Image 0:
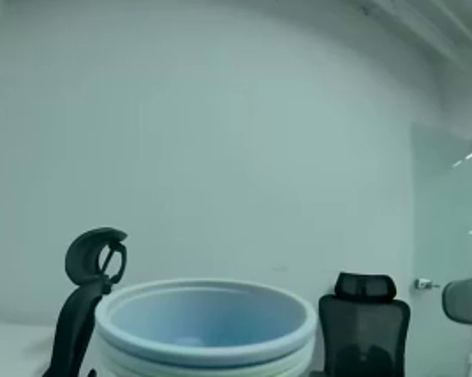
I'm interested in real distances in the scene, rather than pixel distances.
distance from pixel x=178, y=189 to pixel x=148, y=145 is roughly 0.8 feet
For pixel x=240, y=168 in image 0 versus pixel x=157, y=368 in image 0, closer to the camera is pixel x=157, y=368 in image 0.
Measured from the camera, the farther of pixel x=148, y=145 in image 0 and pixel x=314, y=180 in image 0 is pixel x=314, y=180 in image 0.
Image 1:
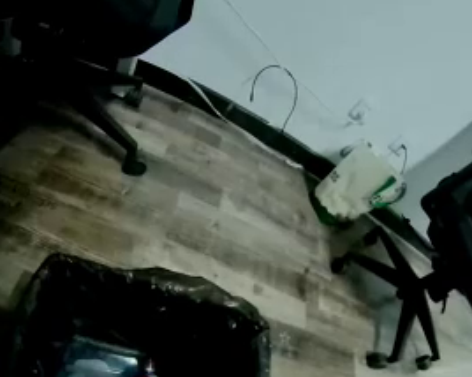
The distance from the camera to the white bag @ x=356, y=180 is 3.3 feet.
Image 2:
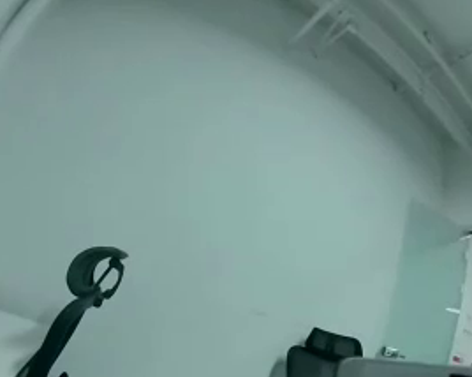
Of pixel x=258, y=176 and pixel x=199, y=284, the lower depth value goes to pixel x=199, y=284.
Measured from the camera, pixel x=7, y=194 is 3.0 feet away.
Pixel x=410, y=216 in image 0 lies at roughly 6.2 feet from the camera.
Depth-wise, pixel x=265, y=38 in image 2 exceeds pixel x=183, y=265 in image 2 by 2.0 feet.
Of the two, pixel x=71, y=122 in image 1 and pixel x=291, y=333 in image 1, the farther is pixel x=71, y=122 in image 1.
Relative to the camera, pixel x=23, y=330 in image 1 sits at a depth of 0.5 feet.
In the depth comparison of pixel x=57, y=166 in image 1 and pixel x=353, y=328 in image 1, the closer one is pixel x=57, y=166 in image 1.
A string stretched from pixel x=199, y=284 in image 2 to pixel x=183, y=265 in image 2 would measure 0.4 feet.
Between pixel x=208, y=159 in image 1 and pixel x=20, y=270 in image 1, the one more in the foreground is pixel x=20, y=270 in image 1.
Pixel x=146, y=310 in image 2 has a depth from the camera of 3.6 feet.
